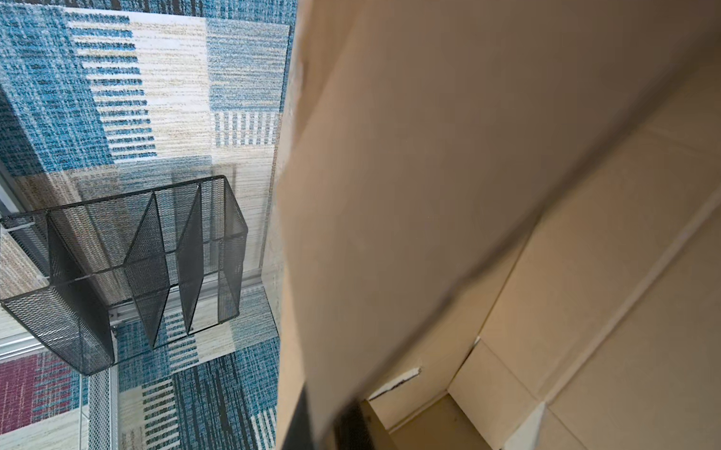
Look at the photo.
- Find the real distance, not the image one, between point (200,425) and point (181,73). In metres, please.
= 0.661
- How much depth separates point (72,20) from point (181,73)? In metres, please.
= 0.096
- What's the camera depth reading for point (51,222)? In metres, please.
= 0.419
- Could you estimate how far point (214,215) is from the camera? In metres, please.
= 0.595
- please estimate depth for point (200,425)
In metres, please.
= 0.679
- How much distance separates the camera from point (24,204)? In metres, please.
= 0.403
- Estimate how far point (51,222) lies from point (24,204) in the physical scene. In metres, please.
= 0.039
